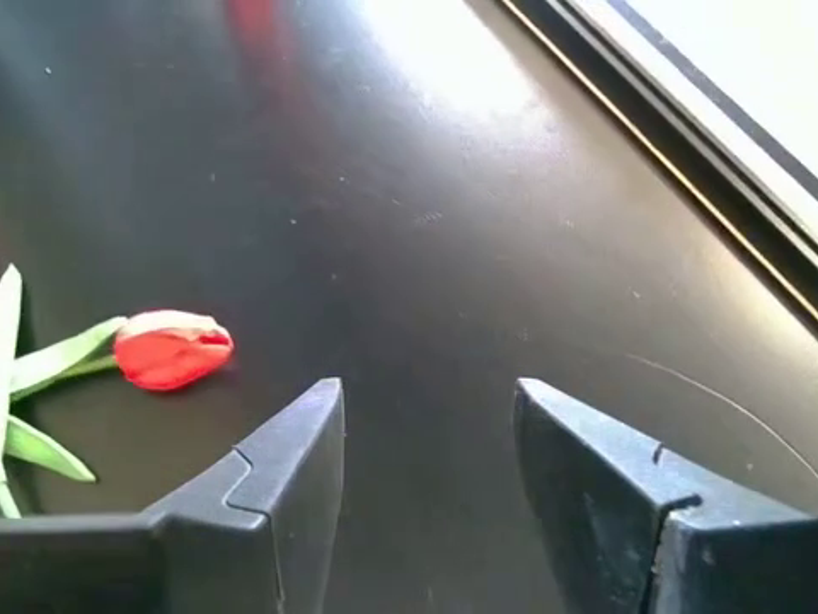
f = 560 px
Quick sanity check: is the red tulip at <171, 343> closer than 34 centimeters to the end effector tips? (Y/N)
Y
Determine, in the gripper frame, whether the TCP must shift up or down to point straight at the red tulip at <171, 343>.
In the tool frame, pointing straight at the red tulip at <171, 343> requires the gripper to move down.
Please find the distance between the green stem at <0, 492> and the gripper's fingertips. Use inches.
The gap is 8.1 inches.
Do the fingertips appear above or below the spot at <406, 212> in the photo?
The fingertips appear below the spot at <406, 212> in the photo.
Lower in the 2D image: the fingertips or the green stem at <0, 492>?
In the 2D image, the green stem at <0, 492> appears lower than the fingertips.
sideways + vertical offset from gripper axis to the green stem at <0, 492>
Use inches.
Shift 6.5 inches to the left and 3.6 inches down.
